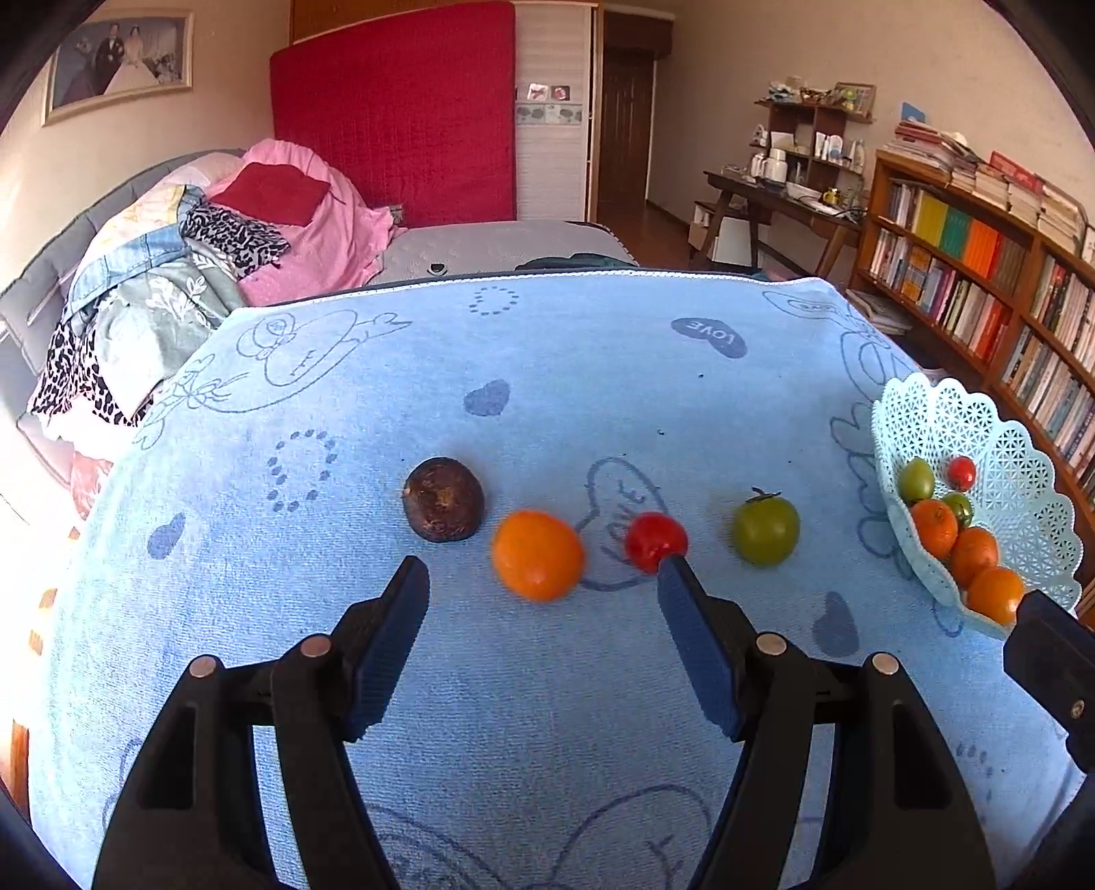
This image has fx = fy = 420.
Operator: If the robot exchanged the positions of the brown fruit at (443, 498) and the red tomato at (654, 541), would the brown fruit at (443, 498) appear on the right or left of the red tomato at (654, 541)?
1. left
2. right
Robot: 2
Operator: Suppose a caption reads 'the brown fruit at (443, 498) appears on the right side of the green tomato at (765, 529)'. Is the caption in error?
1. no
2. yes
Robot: 2
